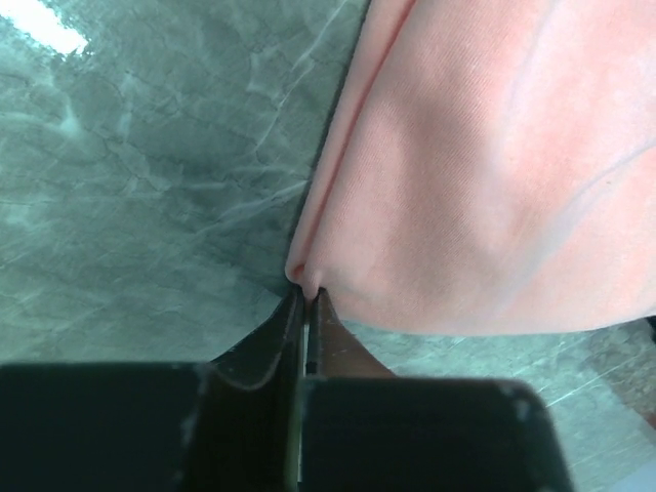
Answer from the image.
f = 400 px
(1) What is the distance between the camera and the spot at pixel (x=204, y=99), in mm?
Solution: Approx. 101 mm
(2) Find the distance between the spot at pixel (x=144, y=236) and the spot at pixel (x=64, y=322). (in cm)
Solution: Approx. 4.1 cm
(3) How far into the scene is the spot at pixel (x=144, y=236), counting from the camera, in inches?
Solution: Approx. 4.6 in
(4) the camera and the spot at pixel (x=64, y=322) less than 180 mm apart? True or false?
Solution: True
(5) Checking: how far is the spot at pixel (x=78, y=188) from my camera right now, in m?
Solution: Approx. 0.103 m
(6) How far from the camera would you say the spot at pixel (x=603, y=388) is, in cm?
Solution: Approx. 33.5 cm
